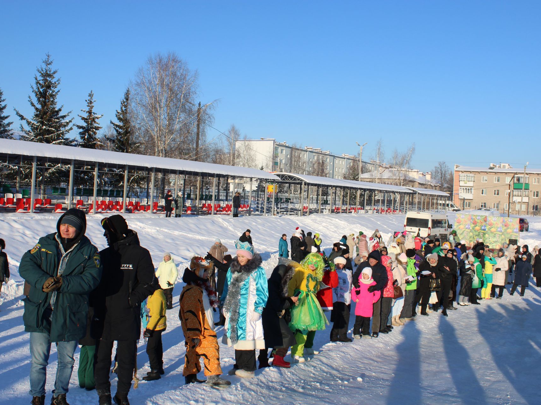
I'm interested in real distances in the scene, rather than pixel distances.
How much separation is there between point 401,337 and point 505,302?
6.90 meters

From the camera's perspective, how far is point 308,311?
20.7 feet

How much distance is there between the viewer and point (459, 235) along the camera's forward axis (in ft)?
78.2

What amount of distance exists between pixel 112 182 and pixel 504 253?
2801 centimetres

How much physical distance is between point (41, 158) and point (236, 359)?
1822cm

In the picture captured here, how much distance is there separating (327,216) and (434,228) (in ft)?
30.8

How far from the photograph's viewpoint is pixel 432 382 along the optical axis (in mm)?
6401

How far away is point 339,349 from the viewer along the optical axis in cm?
744

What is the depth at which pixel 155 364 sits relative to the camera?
5.47 metres

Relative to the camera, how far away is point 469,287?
514 inches

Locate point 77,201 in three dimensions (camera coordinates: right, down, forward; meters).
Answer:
(-8.70, -0.05, 20.90)

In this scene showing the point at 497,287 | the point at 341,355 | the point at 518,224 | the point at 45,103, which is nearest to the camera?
the point at 341,355

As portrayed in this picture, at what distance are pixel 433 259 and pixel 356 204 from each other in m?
29.1

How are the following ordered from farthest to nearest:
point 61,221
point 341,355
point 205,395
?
point 341,355 > point 205,395 > point 61,221

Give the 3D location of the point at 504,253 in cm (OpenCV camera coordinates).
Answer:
(807, 176, 1612)

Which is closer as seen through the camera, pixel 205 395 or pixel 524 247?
pixel 205 395

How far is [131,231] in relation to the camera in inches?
170

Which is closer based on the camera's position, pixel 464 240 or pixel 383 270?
pixel 383 270

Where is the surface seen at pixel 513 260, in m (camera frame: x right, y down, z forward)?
(8.68, 2.08, 16.67)

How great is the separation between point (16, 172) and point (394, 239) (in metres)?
26.5

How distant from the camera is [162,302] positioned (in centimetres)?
548

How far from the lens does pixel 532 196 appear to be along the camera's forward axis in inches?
3016

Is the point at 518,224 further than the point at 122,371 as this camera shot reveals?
Yes
